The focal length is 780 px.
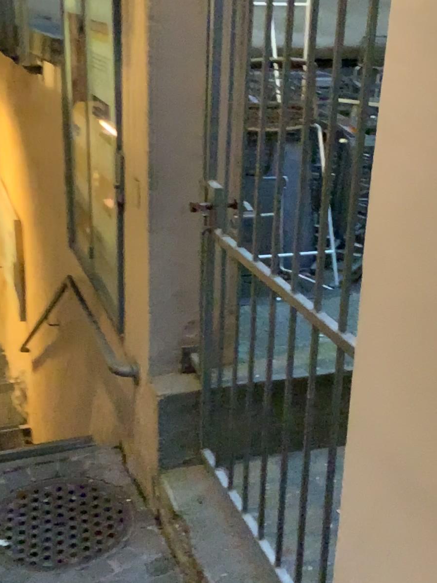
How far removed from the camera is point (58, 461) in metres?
3.26

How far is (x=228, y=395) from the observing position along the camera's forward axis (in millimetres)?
2768

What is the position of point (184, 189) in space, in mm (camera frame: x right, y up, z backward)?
(-112, 334, -2535)

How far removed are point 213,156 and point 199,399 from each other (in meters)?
0.89

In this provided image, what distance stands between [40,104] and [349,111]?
319 centimetres

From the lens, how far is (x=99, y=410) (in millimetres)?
3729

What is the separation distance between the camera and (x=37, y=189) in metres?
4.68

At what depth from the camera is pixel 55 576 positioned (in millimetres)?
2581

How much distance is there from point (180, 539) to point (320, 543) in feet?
1.88

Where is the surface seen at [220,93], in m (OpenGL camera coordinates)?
(0.01, 0.61, -2.37)

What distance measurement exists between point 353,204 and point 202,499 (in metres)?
1.40

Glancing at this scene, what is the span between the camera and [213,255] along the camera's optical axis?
2.68 m

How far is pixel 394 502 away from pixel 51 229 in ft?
11.8

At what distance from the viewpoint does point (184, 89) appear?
2427 mm

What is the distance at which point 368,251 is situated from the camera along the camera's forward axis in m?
1.23

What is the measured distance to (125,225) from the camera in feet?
9.37

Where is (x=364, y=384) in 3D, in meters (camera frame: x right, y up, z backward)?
(0.25, -0.16, -1.33)
